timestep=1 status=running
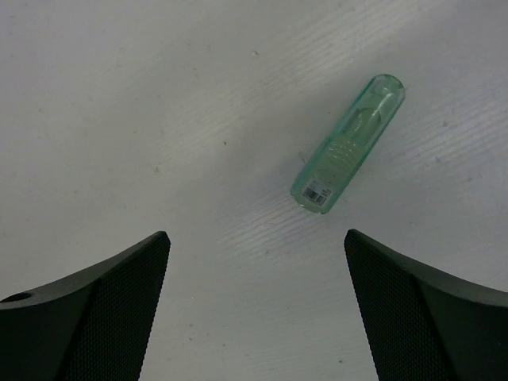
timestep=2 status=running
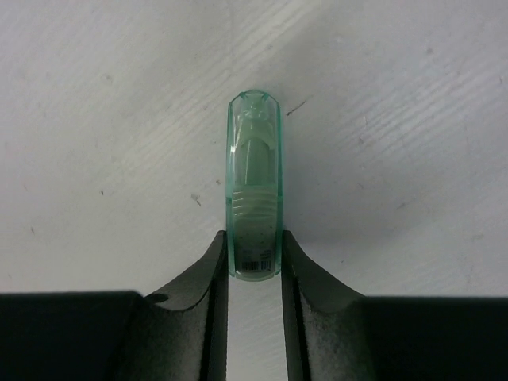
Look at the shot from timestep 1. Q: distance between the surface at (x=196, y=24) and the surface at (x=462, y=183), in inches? 7.0 inches
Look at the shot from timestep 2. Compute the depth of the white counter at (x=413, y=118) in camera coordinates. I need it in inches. 4.8 inches
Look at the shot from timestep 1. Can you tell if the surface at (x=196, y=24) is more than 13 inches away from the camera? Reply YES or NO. NO
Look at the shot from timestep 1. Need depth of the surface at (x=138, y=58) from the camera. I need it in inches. 7.6 inches
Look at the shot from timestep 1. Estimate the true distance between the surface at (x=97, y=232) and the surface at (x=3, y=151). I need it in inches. 3.8 inches
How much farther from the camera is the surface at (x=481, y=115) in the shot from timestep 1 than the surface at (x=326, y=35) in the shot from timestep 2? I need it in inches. 1.8 inches
